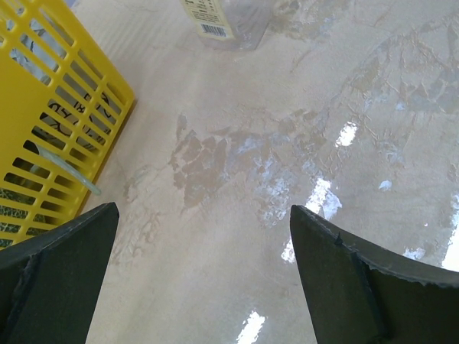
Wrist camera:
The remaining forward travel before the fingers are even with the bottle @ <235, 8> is 33.7cm.
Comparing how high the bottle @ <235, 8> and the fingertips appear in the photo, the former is higher.
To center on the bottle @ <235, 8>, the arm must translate right.
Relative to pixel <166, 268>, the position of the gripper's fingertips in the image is higher.
